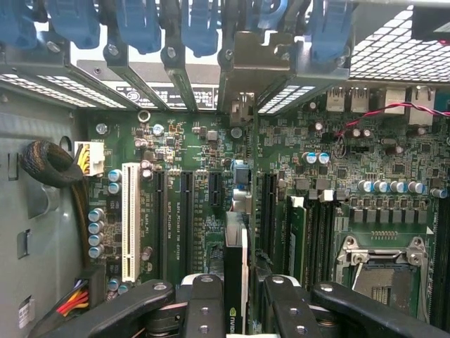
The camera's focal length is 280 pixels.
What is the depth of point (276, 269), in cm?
21.5
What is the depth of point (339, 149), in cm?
21.3
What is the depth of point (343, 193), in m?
0.198
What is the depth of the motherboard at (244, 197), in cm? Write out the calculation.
True size ~ 27.6 cm
Edges: (89, 186), (439, 211)
Apparent size = sqrt((439 - 89)**2 + (211 - 186)**2) = 351 px
Distance = focal length * true size / apparent size = 280 * 27.6 / 351 = 22.0 cm
